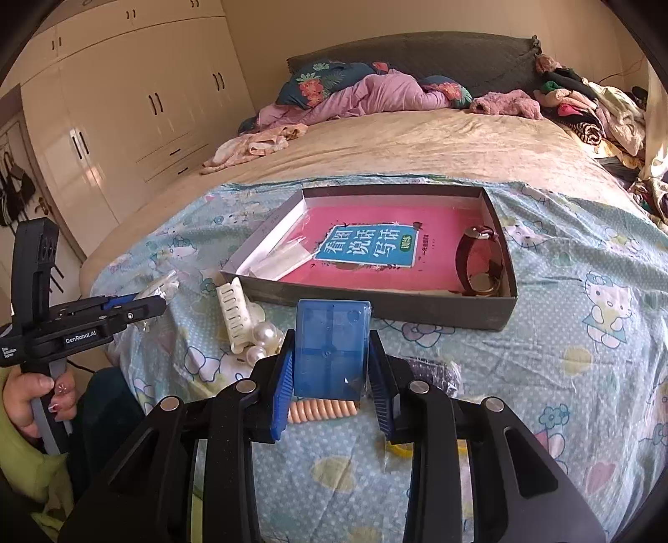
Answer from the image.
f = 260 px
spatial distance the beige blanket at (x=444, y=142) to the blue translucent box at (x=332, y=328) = 0.713 m.
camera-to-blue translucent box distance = 0.098 m.
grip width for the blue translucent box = 0.029 m.
